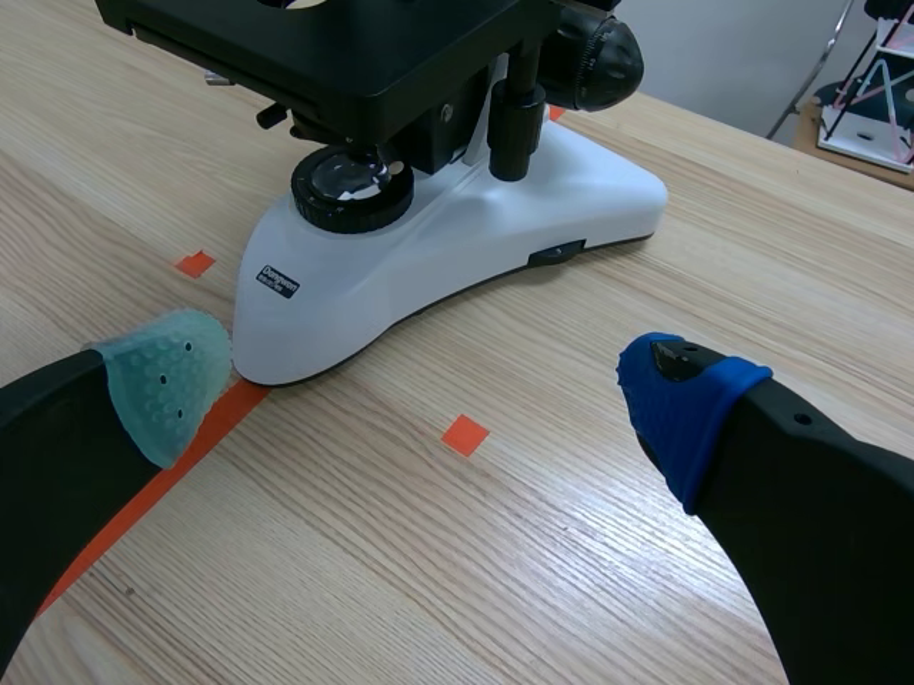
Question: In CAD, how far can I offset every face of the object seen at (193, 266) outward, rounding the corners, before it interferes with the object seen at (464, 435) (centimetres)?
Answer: 19.7 centimetres

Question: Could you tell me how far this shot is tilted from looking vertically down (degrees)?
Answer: 35 degrees

